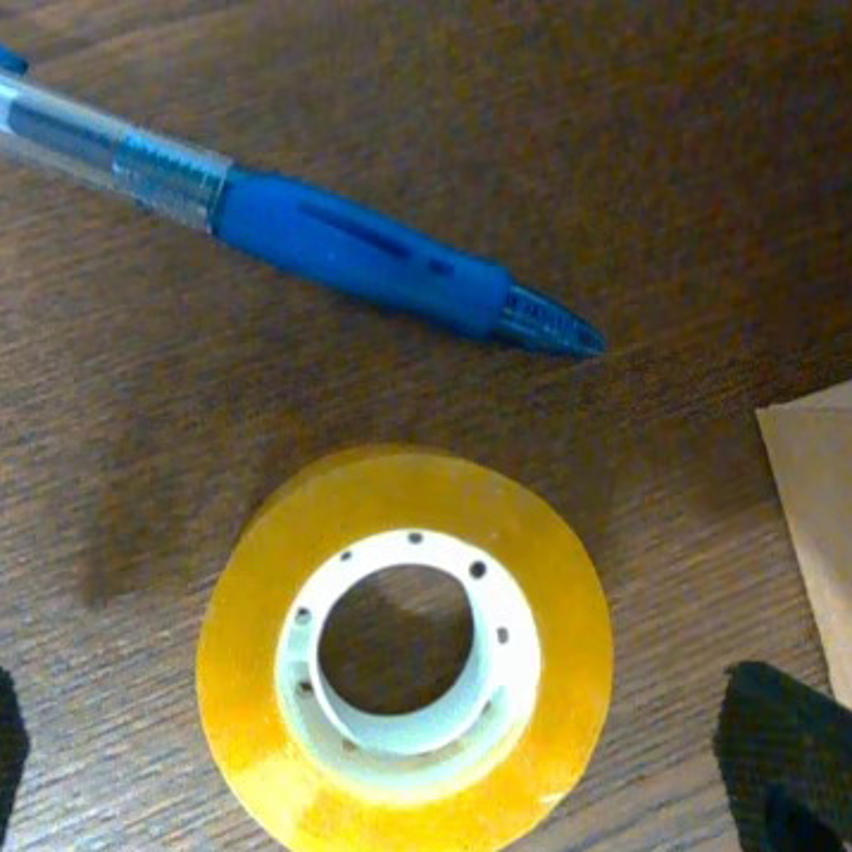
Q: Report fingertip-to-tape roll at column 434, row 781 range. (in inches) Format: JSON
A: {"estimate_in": 0.7}
